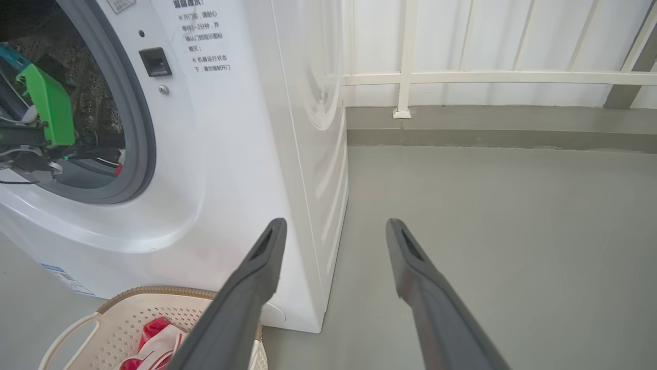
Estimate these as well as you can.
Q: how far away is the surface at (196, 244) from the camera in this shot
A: 0.316 m
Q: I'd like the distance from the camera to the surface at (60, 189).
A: 0.337 m
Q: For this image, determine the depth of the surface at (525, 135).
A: 0.859 m
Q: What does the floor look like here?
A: It is a smooth, plain grey floor.
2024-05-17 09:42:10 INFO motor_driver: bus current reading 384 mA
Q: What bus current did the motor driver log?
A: The motor driver logged a bus current of 384 mA.
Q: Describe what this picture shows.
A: A gripper's two dark fingers point toward a grey floor beside a white front-loading washing machine, with a laundry basket holding red and white fabric in front of it and a white railing behind.
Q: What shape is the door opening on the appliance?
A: Round
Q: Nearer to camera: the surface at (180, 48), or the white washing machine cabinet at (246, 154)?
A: The surface at (180, 48)
